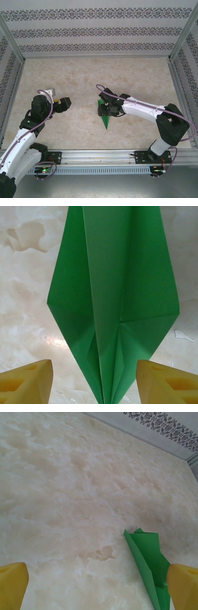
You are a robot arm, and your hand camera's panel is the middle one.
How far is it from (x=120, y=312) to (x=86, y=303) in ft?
0.112

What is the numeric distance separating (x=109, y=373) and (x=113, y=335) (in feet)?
0.100

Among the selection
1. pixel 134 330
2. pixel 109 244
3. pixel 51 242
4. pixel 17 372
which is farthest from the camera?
pixel 51 242

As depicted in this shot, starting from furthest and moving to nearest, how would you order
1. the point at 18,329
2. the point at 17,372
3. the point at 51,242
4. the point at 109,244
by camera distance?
the point at 18,329, the point at 51,242, the point at 109,244, the point at 17,372

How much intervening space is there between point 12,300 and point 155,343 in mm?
140

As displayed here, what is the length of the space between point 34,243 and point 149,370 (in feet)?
0.460

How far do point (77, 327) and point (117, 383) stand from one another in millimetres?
58

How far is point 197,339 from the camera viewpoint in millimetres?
131

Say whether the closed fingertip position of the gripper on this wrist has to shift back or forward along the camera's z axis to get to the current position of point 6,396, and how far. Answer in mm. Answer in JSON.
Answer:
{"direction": "back", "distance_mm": 37}

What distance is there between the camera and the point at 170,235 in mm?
123

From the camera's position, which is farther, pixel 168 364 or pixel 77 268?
pixel 168 364

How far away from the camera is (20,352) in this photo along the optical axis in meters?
0.171

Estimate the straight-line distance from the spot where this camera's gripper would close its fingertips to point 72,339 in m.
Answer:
0.029

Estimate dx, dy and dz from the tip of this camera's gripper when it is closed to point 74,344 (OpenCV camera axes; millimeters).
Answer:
(-15, -8, 22)

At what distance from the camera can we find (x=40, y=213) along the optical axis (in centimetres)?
14.2

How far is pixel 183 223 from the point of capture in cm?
12.0

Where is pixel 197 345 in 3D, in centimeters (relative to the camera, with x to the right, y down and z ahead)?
(8.0, 3.2, 13.2)

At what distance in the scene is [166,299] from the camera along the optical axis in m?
0.104

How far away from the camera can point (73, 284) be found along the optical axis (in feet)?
0.353

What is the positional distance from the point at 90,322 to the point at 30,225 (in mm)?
106

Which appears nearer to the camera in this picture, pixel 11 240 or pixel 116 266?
pixel 116 266

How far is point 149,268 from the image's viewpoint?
0.111 meters

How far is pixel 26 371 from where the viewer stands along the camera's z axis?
7.4 cm

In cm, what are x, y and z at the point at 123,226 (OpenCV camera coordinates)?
(1.6, -5.1, 10.7)

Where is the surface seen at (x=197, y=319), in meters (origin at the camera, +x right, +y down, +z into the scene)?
(0.077, 0.012, 0.129)

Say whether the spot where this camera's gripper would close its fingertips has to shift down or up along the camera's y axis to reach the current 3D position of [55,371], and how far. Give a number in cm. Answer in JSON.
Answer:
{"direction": "down", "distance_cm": 3.3}
